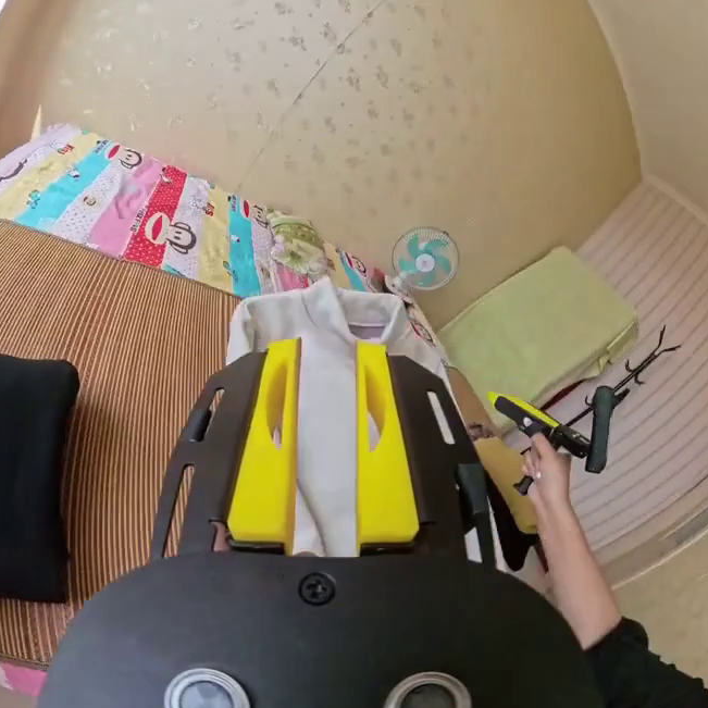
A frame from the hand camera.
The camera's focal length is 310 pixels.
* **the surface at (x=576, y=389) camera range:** 2.565 meters.
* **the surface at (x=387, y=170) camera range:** 1.716 meters.
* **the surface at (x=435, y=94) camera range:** 1.396 meters.
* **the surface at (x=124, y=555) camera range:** 0.351 meters.
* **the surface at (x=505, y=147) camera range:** 1.734 meters.
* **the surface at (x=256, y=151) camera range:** 1.419 meters.
